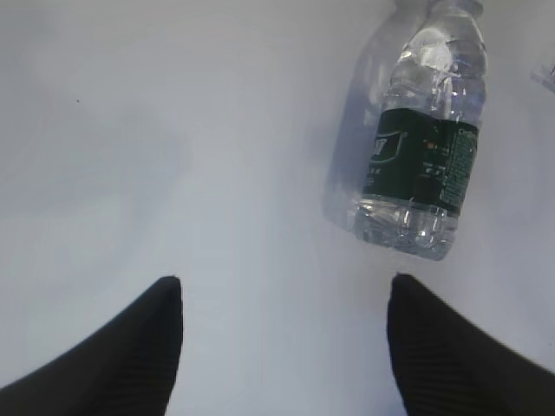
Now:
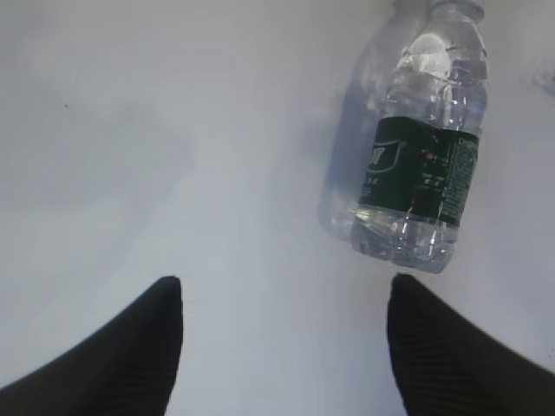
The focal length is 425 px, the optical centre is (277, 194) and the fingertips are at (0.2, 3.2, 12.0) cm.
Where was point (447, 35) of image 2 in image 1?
[447, 30]
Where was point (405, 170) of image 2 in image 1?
[407, 160]
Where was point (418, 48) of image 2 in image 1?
[419, 42]
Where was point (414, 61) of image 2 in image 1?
[414, 55]
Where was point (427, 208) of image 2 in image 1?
[429, 196]
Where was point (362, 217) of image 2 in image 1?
[365, 207]
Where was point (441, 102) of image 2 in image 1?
[442, 94]
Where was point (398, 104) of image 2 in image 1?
[400, 97]
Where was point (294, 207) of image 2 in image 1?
[299, 199]
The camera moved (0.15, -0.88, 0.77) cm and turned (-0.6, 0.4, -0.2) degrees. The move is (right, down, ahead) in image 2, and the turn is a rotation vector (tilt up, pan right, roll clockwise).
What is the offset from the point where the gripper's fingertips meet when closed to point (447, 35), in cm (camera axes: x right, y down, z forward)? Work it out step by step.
Match in image 1: (447, 30)
Lens distortion: small
With the camera's turn undone = (447, 30) rotated by (0.6, -0.4, 0.2) degrees = (445, 26)
Parallax in y = 26 - 35 = -9 px, too small to triangulate
Estimated depth ≈ 24.9 cm
Right of the camera ≈ 9.8 cm
Down from the camera ≈ -9.2 cm
From the fingertips = (right, down, depth) - fingertips = (9.8, -9.2, 24.9) - (0.2, 3.2, 12.0) = (9.6, -12.4, 12.9) cm
Between the fingers? no
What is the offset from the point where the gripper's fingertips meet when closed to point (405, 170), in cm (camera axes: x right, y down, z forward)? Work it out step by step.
Match in image 1: (407, 160)
Lens distortion: small
With the camera's turn undone = (407, 160) rotated by (0.6, -0.4, 0.2) degrees = (404, 156)
Parallax in y = 156 - 170 = -14 px
Pixels from centre = 156 - 194 = -38 px
Depth = (focal length · move down - pixels from centre · move ahead) / parallax = (425 · (-0.88) - (-38) · 0.77) / (-14) = (-374 - (-29.26)) / (-14) = -344.74 / (-14) = 24.6 cm
Right of the camera = (x - centre x) · depth / focal length = (405 - 277) · 24.6 / 425 = 7.4 cm
Down from the camera = (y - centre y) · depth / focal length = (170 - 194) · 24.6 / 425 = -1.4 cm
From the fingertips = (right, down, depth) - fingertips = (7.4, -1.4, 24.6) - (0.2, 3.2, 12.0) = (7.2, -4.6, 12.6) cm
Between the fingers? no
